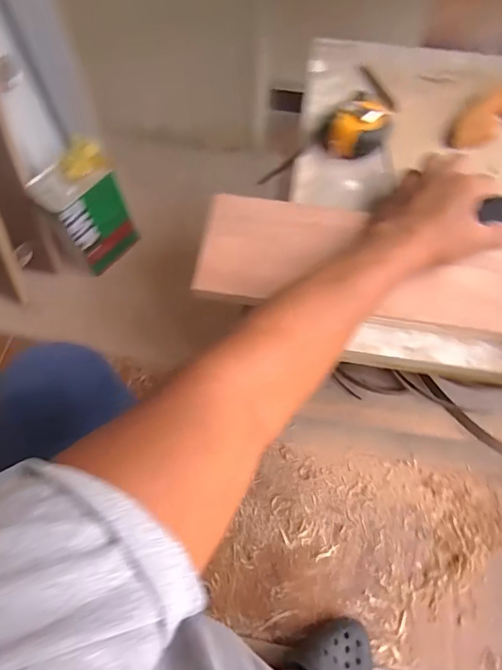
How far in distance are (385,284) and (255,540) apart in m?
0.593

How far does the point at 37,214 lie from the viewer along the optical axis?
908mm

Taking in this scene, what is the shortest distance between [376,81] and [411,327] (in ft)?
1.235

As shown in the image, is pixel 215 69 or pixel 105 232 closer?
pixel 105 232

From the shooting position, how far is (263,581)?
75.7 centimetres

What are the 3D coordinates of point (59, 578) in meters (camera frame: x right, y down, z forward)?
(-0.062, 0.079, 0.138)

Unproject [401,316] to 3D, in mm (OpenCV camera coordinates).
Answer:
(149, -18, 422)

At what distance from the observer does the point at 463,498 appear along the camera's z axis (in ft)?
2.669

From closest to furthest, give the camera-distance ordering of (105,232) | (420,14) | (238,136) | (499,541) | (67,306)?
(420,14), (499,541), (105,232), (67,306), (238,136)

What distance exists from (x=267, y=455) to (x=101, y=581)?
72.8cm

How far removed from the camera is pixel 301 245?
0.450 meters

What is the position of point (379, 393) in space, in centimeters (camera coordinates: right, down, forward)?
(19.9, 9.0, 65.8)

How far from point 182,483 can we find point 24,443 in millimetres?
225

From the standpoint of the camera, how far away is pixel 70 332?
3.560 ft

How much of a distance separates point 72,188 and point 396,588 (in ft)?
3.156

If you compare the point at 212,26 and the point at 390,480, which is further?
the point at 212,26

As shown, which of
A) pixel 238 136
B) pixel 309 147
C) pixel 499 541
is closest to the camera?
pixel 309 147

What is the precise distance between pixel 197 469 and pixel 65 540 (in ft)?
0.240

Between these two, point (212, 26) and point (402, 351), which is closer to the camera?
point (402, 351)

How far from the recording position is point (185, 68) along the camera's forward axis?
113.8 centimetres

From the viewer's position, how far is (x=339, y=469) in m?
0.844

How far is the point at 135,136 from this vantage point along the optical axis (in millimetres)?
1254

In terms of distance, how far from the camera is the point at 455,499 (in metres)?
0.817
